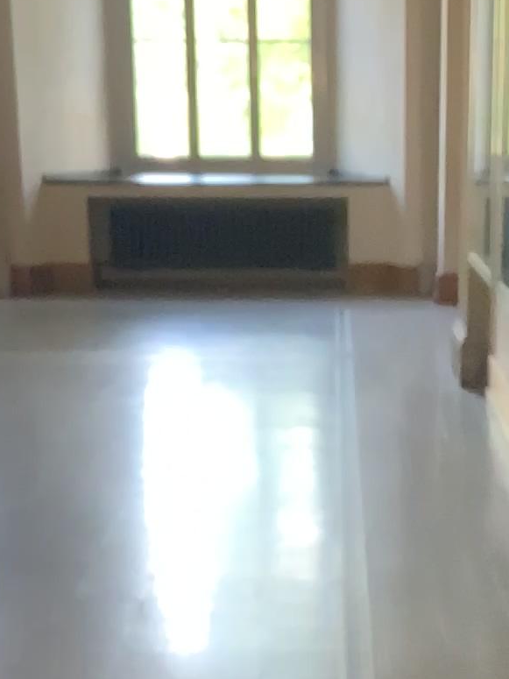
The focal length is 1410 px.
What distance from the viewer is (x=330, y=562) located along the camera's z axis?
448 centimetres

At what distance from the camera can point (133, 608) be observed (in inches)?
163

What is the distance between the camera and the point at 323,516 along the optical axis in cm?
493

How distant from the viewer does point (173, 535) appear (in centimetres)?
478

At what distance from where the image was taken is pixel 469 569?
4.38 metres
